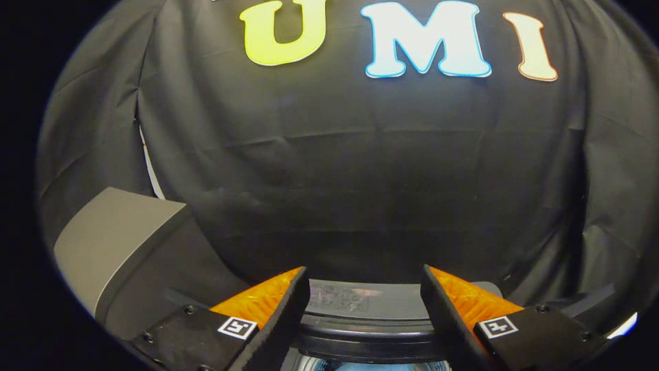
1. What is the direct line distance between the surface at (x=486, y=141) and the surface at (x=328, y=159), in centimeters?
48 centimeters
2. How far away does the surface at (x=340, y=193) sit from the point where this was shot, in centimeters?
74 centimeters
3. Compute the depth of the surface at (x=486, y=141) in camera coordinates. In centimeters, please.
53 centimeters
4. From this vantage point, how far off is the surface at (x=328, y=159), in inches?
27 inches
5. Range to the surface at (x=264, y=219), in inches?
33 inches
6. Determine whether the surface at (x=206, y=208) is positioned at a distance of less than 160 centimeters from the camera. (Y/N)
Y
